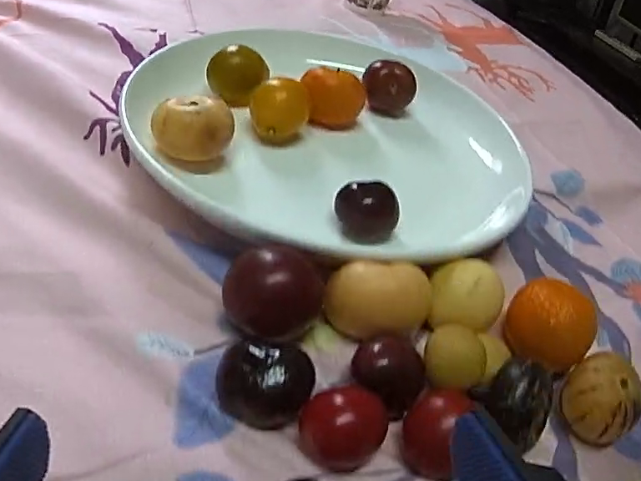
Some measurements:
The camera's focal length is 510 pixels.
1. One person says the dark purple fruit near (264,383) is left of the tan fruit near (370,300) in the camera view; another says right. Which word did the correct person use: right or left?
left
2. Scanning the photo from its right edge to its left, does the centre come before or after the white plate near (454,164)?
after
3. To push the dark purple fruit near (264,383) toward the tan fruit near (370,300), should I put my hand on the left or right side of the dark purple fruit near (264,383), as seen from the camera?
left
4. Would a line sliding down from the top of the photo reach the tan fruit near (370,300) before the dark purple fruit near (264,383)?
yes
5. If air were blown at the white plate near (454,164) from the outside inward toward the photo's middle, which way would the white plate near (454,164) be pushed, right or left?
left
